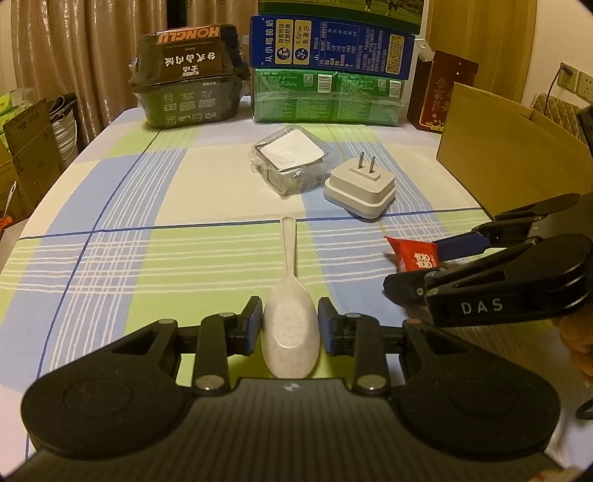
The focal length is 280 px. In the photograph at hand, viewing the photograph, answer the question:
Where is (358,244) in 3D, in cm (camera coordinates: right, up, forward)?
(5.2, -0.6, 22.2)

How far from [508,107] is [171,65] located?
0.410 metres

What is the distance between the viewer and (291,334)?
13.9 cm

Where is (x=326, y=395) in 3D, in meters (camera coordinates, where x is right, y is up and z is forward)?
(0.007, -0.036, 0.057)

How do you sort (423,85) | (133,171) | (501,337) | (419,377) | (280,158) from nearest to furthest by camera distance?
(419,377)
(501,337)
(280,158)
(133,171)
(423,85)

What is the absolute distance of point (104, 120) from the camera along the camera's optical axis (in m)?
1.023

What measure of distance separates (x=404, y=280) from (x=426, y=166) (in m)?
0.243

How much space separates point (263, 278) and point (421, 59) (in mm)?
464

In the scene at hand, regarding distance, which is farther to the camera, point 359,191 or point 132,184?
point 132,184

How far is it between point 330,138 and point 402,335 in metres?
0.332

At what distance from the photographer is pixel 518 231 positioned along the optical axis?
0.141 m

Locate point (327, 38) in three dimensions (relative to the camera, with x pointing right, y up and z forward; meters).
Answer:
(0.048, 0.286, 0.323)

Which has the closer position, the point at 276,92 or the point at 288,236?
the point at 288,236

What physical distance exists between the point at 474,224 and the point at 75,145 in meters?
1.436

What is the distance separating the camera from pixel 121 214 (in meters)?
0.233

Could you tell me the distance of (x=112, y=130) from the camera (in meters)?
0.391

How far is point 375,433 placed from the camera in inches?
1.73

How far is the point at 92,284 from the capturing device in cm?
17.2

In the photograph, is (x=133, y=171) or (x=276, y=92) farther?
(x=276, y=92)

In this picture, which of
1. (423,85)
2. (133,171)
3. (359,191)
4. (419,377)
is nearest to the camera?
(419,377)

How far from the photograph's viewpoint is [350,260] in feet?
0.686

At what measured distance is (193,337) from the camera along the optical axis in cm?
9.2

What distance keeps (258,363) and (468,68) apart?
1.713 ft
